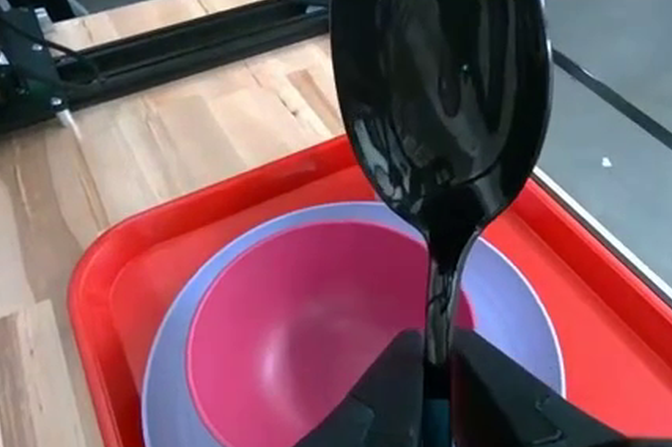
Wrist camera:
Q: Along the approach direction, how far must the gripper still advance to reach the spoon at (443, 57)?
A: 6 mm.
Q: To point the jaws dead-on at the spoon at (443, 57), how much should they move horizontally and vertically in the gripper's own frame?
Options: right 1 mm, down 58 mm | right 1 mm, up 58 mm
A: right 1 mm, up 58 mm
